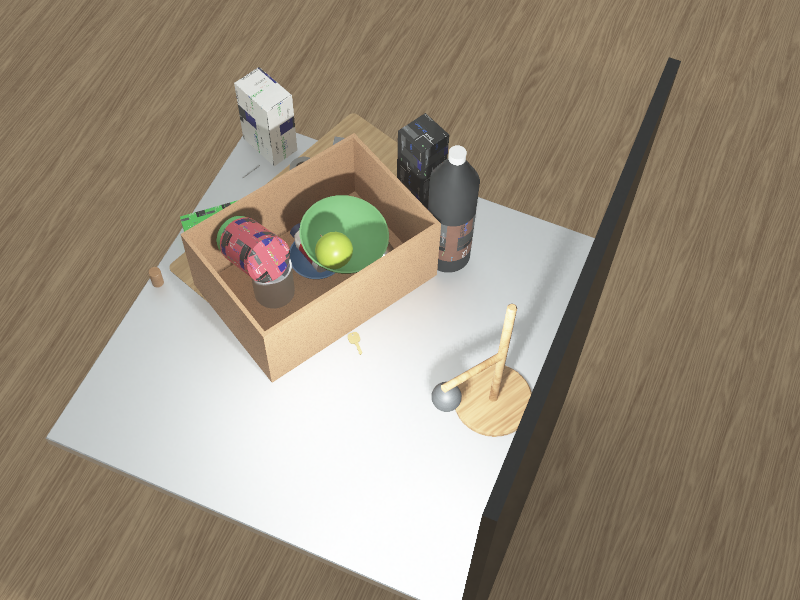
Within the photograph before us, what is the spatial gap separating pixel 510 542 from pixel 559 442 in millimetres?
288

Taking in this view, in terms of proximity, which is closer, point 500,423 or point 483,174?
point 500,423

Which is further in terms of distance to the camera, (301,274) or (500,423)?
(301,274)

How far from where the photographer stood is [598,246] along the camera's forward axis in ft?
4.94

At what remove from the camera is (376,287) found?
1940mm

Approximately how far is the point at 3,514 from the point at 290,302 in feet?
3.38

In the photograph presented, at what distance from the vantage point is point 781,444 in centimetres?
267.9

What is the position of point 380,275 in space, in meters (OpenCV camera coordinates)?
(-0.035, -0.043, 1.916)

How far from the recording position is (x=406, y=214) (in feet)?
6.59

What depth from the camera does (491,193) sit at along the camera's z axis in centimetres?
305.9

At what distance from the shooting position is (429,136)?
6.503ft

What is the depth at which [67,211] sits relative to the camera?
3.00m

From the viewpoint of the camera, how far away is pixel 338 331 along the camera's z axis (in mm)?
1970

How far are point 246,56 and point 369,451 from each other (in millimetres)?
1795

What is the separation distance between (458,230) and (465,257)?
0.360 ft

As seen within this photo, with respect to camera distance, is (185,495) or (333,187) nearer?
(185,495)

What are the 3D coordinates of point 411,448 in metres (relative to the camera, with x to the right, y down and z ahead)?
(0.020, 0.259, 1.888)
